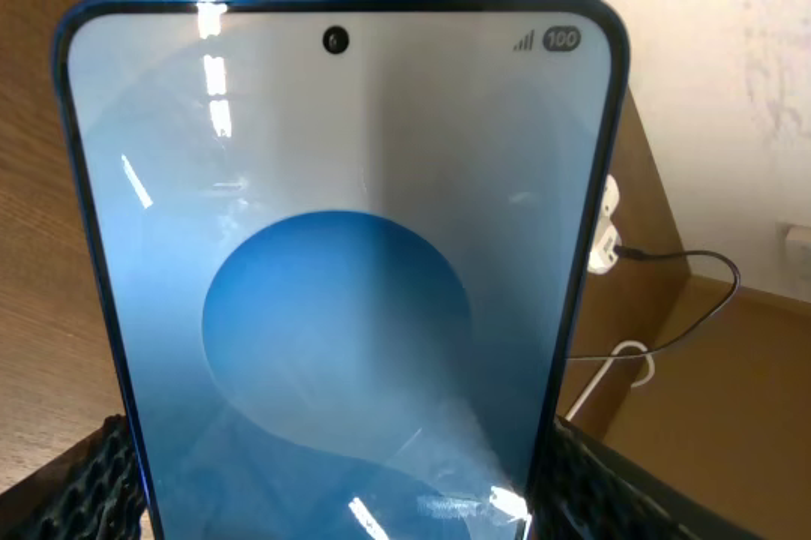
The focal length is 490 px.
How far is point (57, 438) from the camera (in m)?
0.287
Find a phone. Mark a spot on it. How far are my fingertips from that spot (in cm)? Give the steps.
Where the fingertips would meet: pixel (338, 443), depth ≈ 9.5 cm
Phone: pixel (340, 152), depth ≈ 7.1 cm
Forward = object depth - fingertip depth = 7.1 - 9.5 = -2.4 cm
Right of the fingertips ≈ 0.0 cm
Down from the fingertips ≈ -5.1 cm
Total distance = √(forward² + right² + down²) = √((-2.4)² + 0.0² + (-5.1)²) = 5.6 cm
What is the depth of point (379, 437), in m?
0.089
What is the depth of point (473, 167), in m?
0.071
